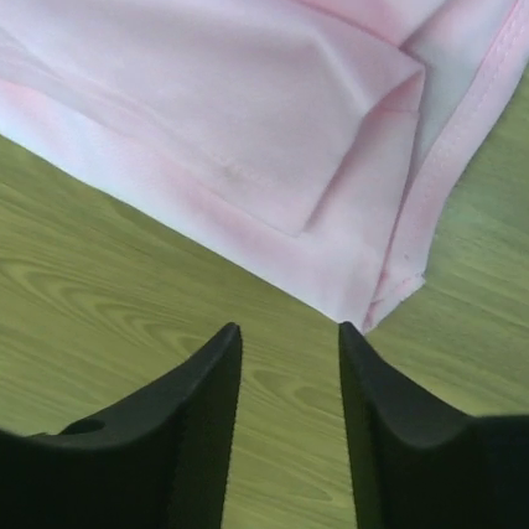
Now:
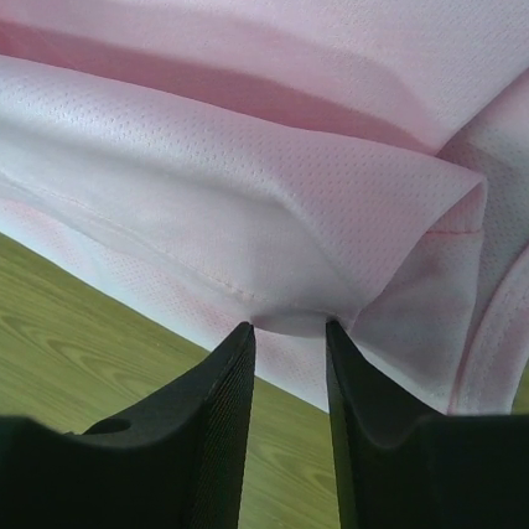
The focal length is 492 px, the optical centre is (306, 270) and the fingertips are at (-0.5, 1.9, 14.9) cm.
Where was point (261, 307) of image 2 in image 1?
[246, 182]
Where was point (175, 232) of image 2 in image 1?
[188, 105]
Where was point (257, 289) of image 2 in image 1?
[247, 162]
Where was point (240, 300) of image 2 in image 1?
[229, 173]
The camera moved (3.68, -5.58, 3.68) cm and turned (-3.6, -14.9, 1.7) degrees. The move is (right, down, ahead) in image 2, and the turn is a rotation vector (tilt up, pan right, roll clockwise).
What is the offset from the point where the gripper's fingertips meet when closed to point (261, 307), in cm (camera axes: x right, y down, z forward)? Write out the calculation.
Match in image 1: (246, 182)
Lens distortion: small
Without the rotation = (246, 182) rotated by (3.6, 14.9, -1.7) degrees = (372, 149)
Shift in y = 149 − 307 = -158 px
Pixels from centre = 149 − 270 = -121 px
Depth = (focal length × move down − pixels from centre × move ahead) / shift = (492 × (-5.58) − (-121) × 3.68) / (-158) = (-2745.36 − (-445.28)) / (-158) = -2300.08 / (-158) = 14.6 cm
Right of the camera = (x − centre x) × depth / focal length = (261 − 306) × 14.6 / 492 = -1.3 cm
Down from the camera = (y − centre y) × depth / focal length = (307 − 270) × 14.6 / 492 = 1.1 cm
Offset = (right, down, depth) − fingertips = (-1.3, 1.1, 14.6) − (-0.5, 1.9, 14.9) = (-0.8, -0.8, -0.3) cm
Would closing now pinch that exact spot? yes
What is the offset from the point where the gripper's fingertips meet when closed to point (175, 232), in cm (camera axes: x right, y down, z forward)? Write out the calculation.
Match in image 1: (188, 105)
Lens distortion: small
Without the rotation = (188, 105) rotated by (3.6, 14.9, -1.7) degrees = (312, 77)
Shift in y = 77 − 232 = -155 px
Pixels from centre = 77 − 270 = -193 px
Depth = (focal length × move down − pixels from centre × move ahead) / shift = (492 × (-5.58) − (-193) × 3.68) / (-155) = (-2745.36 − (-710.24)) / (-155) = -2035.12 / (-155) = 13.1 cm
Right of the camera = (x − centre x) × depth / focal length = (175 − 306) × 13.1 / 492 = -3.5 cm
Down from the camera = (y − centre y) × depth / focal length = (232 − 270) × 13.1 / 492 = -1.0 cm
Offset = (right, down, depth) − fingertips = (-3.5, -1.0, 13.1) − (-0.5, 1.9, 14.9) = (-3.0, -2.9, -1.8) cm
Would closing now pinch that exact spot? no
